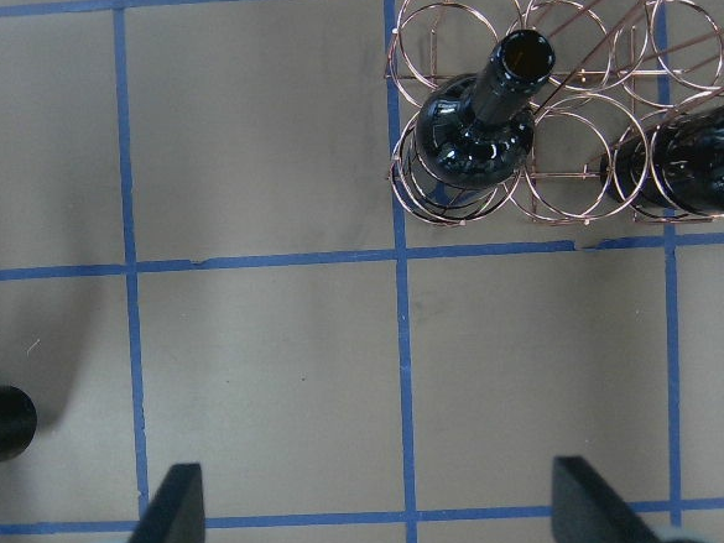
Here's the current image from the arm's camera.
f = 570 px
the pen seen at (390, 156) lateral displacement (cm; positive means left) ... not in view
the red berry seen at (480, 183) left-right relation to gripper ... not in this picture
